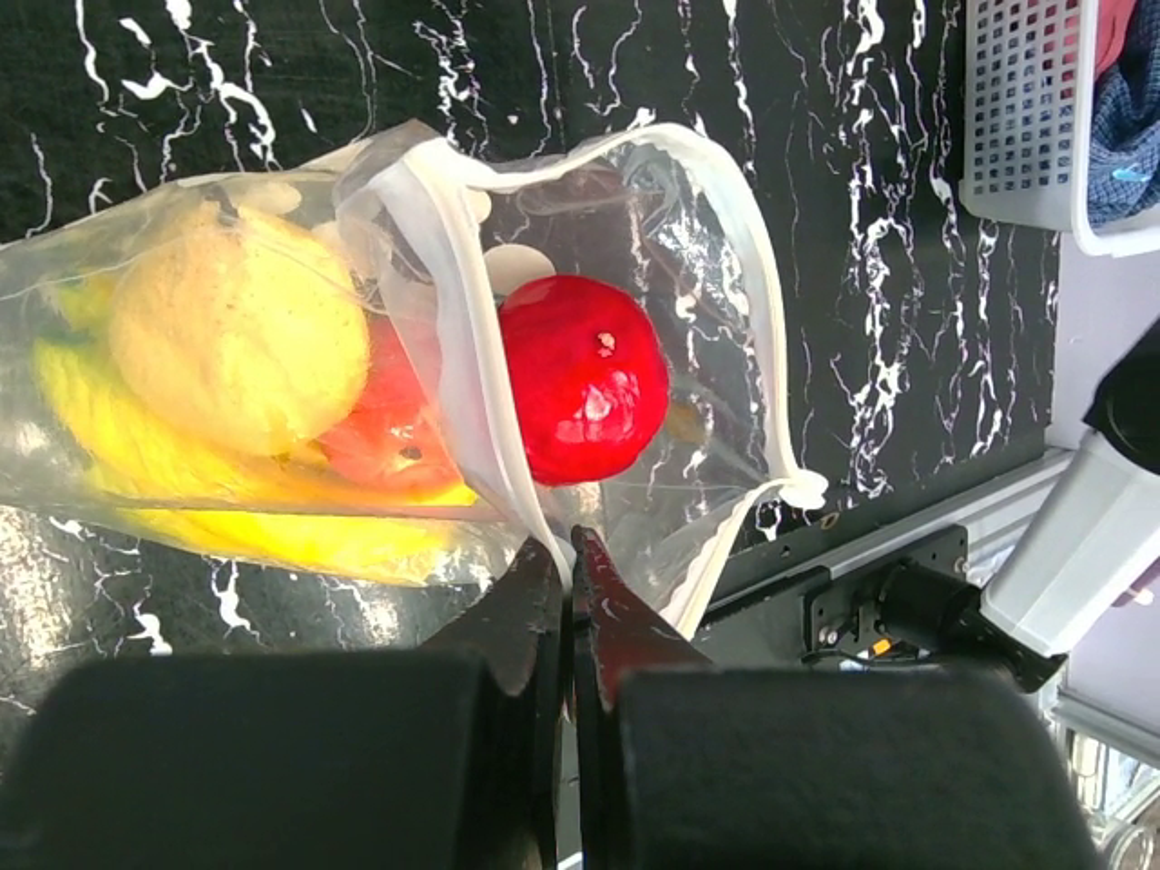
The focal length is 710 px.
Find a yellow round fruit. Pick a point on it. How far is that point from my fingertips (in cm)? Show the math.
Where the fingertips would meet: pixel (573, 533), depth ~ 14.9 cm
Yellow round fruit: pixel (240, 339), depth ~ 19.9 cm
Ahead = object depth - fingertip depth = 19.9 - 14.9 = 5.0 cm
Right of the fingertips ~ -9.5 cm
Down from the fingertips ~ -4.8 cm
Distance = sqrt(ahead**2 + right**2 + down**2) = sqrt(5.0**2 + (-9.5)**2 + (-4.8)**2) = 11.8 cm
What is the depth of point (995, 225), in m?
0.588
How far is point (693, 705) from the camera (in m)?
0.033
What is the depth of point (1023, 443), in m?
0.679
